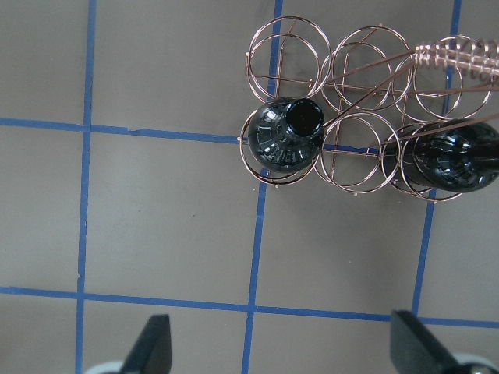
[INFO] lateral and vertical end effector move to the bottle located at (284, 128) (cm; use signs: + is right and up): [1.1, 9.1]
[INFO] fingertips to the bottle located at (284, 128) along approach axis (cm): 9.8
